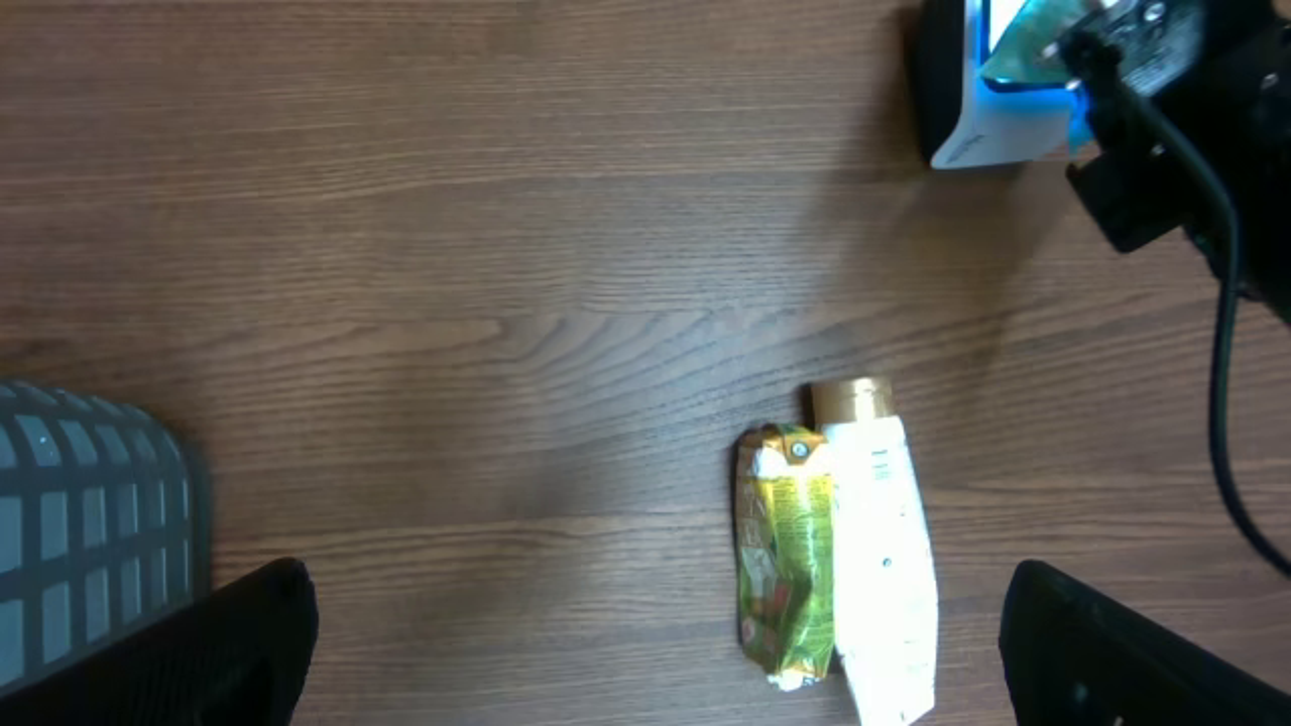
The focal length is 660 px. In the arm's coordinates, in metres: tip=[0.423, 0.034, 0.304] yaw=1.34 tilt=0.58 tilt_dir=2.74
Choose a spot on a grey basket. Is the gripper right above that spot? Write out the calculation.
Grey basket: at (105, 513)
Spot straight below the gripper: (589, 476)
Error right in the picture ≈ -0.211 m
Error up in the picture ≈ -0.013 m
Picture right, in the arm's axes = (cos(yaw), sin(yaw)) = (cos(1.34), sin(1.34)) = (0.229, 0.973)
Picture up, in the arm's axes = (-sin(yaw), cos(yaw)) = (-0.973, 0.229)
Move = error right × picture right + error up × picture up = -0.211 × (0.229, 0.973) + (-0.013) × (-0.973, 0.229) = (-0.036, -0.208) m
Goal = tip + move = (0.423, 0.034) + (-0.036, -0.208) = (0.387, -0.174) m
Distance to move = √((-0.036)² + (-0.208)²) = 0.211 m
Lined up (within 0.02 m)? 0.211 ≥ 0.02, so no
